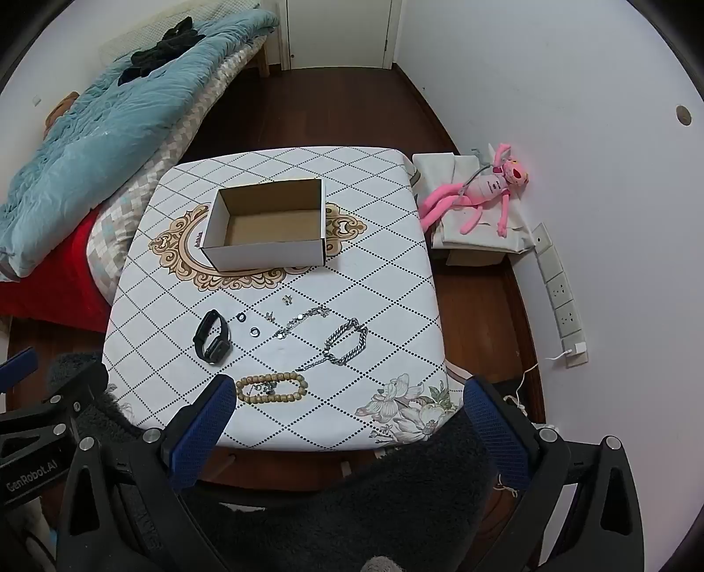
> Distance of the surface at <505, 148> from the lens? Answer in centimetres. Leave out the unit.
69.2
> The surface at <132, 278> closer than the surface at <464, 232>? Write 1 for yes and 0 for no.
1
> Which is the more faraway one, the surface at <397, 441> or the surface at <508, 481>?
surface at <397, 441>
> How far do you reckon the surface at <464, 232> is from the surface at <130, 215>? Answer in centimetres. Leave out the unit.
88.1
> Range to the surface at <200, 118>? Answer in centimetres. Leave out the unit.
64.1
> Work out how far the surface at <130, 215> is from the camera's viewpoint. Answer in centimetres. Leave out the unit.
43.4
